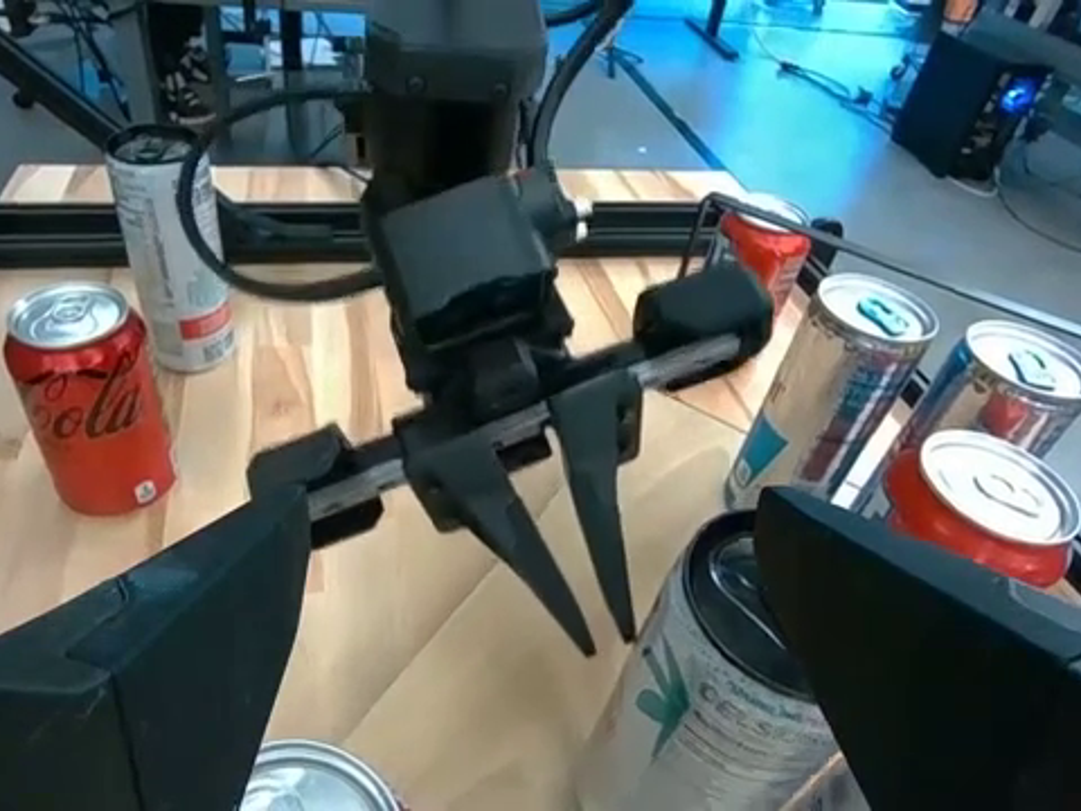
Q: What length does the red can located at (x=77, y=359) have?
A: 12.7 centimeters
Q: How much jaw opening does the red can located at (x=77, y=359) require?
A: 6.3 centimeters
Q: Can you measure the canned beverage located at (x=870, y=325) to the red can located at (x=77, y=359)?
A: 35.7 centimeters
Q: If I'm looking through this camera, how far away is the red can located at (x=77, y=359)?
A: 34.0 centimeters
